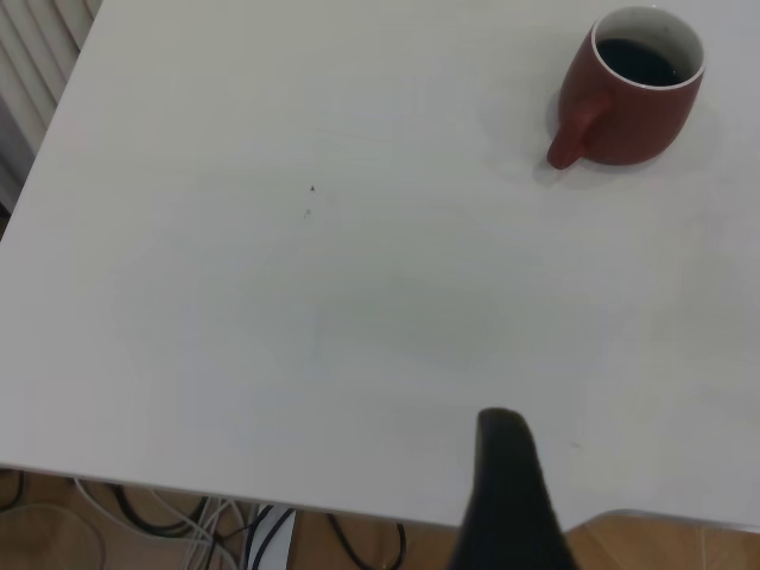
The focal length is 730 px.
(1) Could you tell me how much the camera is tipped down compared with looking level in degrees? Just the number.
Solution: 65
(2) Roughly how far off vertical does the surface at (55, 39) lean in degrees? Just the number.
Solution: 3
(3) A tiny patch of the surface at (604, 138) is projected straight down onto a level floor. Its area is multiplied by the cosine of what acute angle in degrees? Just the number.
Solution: 90
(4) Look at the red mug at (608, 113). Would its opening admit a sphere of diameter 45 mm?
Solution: yes
